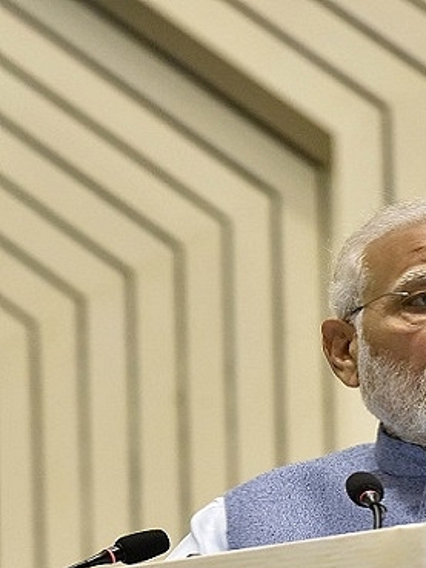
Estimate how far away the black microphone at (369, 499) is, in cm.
506.5
